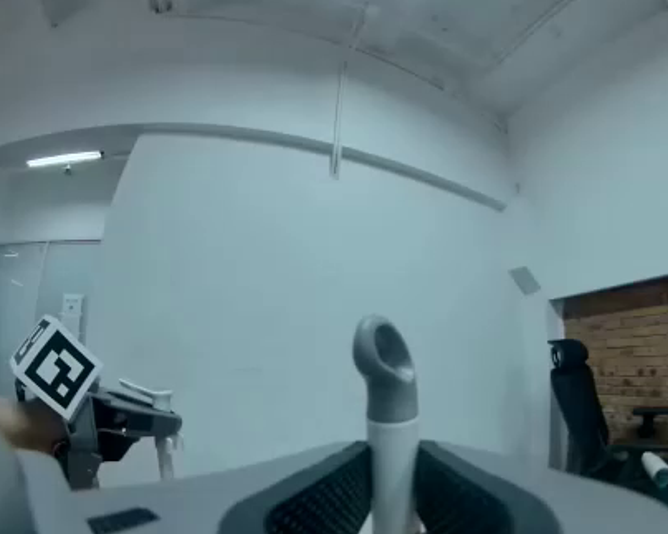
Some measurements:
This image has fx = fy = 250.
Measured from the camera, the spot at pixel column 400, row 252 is 4.1 feet away.
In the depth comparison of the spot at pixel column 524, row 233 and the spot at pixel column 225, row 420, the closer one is the spot at pixel column 225, row 420.
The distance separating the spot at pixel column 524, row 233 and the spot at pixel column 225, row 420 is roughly 6.8 feet.
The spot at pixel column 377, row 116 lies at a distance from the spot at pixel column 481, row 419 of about 6.1 feet.
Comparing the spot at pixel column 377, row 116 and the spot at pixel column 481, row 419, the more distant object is the spot at pixel column 377, row 116.
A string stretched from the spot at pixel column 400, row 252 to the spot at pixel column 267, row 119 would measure 3.0 feet.
